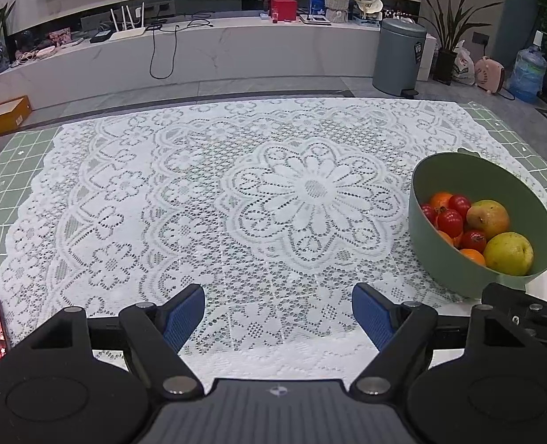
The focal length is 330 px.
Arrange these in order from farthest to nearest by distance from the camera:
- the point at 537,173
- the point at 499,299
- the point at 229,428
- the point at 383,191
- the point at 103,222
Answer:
the point at 537,173, the point at 383,191, the point at 103,222, the point at 499,299, the point at 229,428

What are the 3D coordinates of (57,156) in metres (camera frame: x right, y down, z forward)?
(-0.393, -0.117, 0.498)

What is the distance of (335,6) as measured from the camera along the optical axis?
1567mm

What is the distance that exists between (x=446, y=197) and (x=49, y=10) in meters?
2.219

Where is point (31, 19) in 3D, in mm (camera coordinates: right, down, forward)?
(-1513, -1237, 1325)

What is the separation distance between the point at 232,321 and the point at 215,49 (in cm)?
161.1

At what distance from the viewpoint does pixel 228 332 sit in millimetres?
299

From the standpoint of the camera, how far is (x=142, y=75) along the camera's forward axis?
1558 mm

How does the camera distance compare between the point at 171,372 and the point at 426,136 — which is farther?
the point at 426,136

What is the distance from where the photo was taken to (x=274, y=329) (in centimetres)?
30.2

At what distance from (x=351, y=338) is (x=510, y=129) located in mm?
676

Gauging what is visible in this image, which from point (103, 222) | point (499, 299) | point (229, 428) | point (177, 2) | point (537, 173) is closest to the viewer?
point (229, 428)

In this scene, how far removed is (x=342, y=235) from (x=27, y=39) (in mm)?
2327

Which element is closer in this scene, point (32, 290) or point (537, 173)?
point (32, 290)

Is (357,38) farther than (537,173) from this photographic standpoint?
Yes

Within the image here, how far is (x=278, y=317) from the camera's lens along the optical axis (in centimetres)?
31.2

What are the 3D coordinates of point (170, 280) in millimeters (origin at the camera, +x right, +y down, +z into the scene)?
(-109, 63, 336)

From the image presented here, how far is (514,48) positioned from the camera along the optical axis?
1861 mm

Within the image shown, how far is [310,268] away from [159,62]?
1.614 metres

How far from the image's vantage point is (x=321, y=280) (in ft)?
1.121

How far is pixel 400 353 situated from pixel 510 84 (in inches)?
109.67

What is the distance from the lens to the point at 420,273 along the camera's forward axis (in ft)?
1.137

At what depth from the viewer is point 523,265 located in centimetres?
27.7
